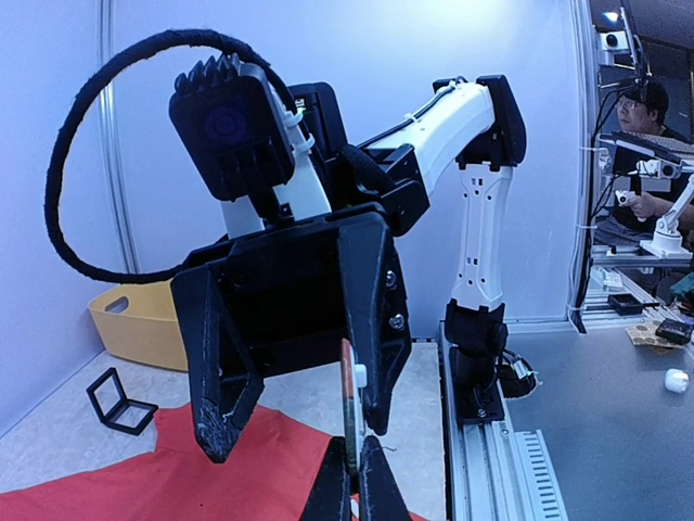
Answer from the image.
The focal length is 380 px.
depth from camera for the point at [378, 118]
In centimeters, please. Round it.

Roughly 67cm from the viewpoint.

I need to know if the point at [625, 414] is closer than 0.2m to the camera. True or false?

false

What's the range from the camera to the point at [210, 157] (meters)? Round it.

Somewhere near 0.13m.

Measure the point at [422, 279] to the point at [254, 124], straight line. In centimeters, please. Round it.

Around 67cm, point to point.

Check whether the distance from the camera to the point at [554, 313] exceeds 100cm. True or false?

false

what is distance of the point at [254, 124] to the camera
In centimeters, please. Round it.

Looks like 13cm.

